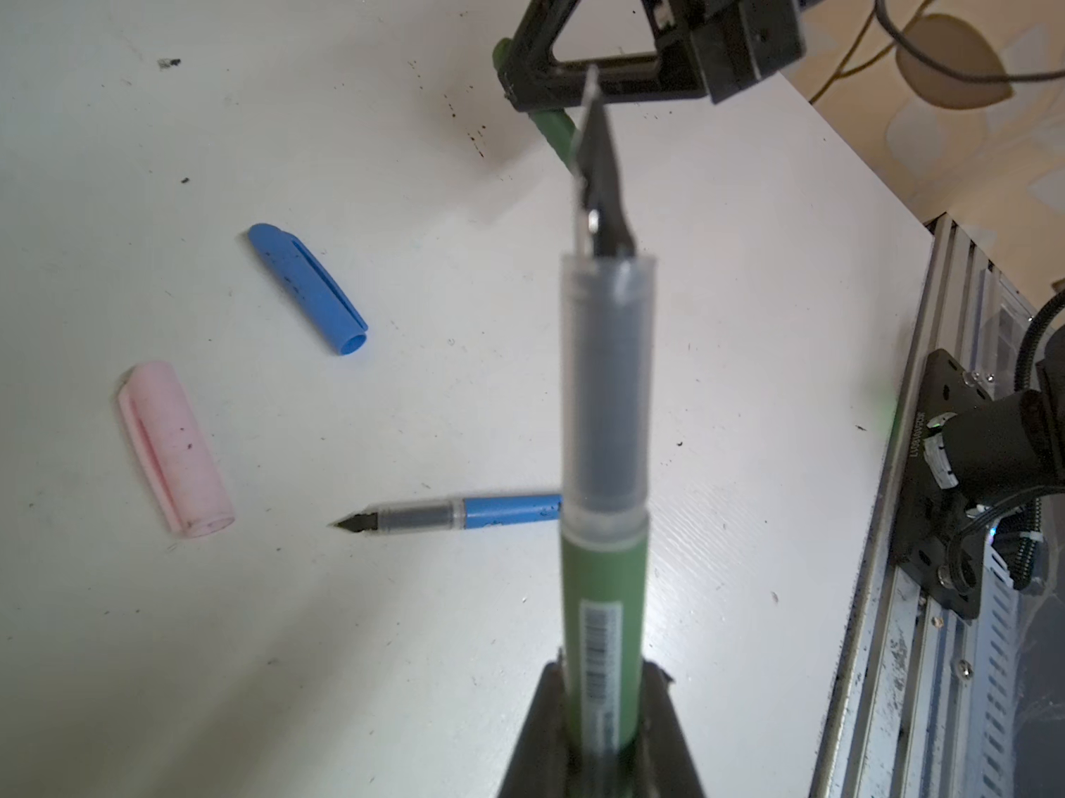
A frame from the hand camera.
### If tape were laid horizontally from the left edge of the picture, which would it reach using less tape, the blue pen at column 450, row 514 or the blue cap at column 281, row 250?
the blue cap

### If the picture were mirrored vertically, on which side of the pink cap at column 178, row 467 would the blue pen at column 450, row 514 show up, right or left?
right

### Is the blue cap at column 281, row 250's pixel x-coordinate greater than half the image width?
no

